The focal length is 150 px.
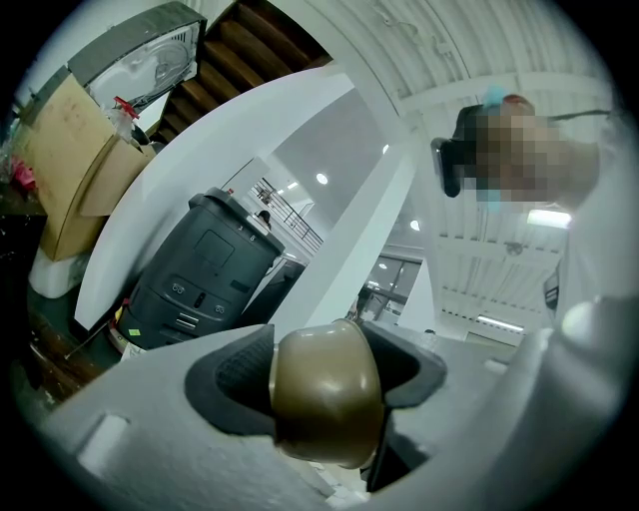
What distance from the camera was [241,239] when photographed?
2.250 ft

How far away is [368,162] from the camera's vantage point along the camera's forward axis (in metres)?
3.619

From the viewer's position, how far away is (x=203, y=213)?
1.867 feet

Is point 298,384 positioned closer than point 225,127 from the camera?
Yes

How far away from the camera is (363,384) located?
73mm

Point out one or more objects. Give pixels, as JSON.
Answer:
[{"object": "brown bowl", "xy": [324, 395]}]

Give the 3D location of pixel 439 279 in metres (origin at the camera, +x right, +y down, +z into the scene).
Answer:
(2.493, 0.584, 2.600)

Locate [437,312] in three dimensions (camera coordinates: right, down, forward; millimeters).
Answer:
(3770, 1948, 3867)

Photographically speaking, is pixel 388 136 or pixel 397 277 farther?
pixel 397 277

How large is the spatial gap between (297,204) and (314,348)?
679.7 centimetres

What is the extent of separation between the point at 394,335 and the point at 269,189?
22.608 ft

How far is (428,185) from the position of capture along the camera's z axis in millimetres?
1351

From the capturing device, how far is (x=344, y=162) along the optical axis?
13.306ft

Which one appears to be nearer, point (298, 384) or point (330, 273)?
point (298, 384)

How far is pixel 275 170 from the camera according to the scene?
18.259 feet

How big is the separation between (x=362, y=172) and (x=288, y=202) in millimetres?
3521

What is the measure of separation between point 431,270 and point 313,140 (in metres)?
4.617

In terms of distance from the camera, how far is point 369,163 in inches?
142.72
